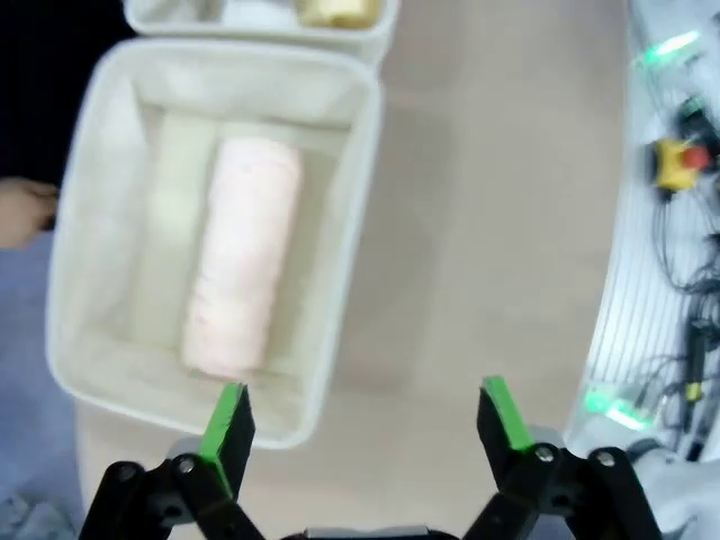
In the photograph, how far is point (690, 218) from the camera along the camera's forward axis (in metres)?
0.60

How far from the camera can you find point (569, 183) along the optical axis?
0.41 meters

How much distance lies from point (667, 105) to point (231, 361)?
82.9 cm

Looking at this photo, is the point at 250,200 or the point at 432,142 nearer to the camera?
the point at 250,200

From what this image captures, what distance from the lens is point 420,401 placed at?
1.384 feet

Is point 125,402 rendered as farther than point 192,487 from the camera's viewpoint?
Yes

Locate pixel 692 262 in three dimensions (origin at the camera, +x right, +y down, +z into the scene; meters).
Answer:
(0.651, -0.027, 0.611)

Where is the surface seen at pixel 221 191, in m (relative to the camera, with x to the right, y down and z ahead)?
(-0.115, -0.071, 0.325)

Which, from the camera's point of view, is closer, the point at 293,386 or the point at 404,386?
the point at 293,386

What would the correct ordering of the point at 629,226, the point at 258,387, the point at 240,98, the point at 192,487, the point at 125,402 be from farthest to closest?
the point at 629,226 → the point at 258,387 → the point at 240,98 → the point at 125,402 → the point at 192,487

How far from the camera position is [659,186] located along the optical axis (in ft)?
1.84

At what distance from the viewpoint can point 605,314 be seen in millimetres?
593

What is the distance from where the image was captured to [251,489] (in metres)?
0.41

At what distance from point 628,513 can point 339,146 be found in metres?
0.37

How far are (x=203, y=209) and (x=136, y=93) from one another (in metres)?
0.13

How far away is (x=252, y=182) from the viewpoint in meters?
0.32

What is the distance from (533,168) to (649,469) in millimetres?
458

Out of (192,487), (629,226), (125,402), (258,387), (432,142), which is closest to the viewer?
(192,487)

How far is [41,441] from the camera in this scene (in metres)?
1.05

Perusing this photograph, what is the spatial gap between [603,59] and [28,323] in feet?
5.16

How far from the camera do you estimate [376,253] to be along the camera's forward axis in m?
0.40

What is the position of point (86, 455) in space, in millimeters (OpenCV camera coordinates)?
(-332, 218, 387)

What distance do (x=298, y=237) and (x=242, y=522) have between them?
1.074ft
